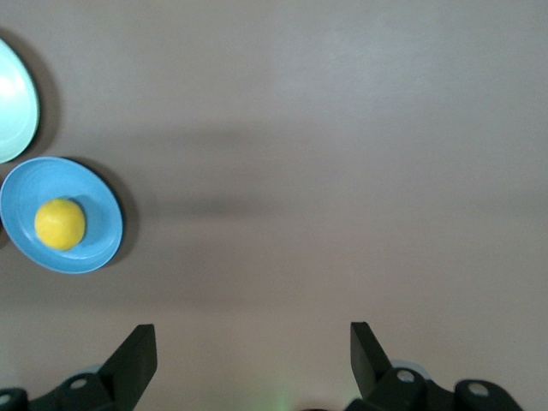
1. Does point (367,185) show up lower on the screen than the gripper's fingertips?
No.
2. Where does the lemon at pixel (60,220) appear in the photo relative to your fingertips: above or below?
In the photo, the lemon at pixel (60,220) is above the fingertips.
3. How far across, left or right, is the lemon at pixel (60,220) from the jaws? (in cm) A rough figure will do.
From here, 31 centimeters to the left.
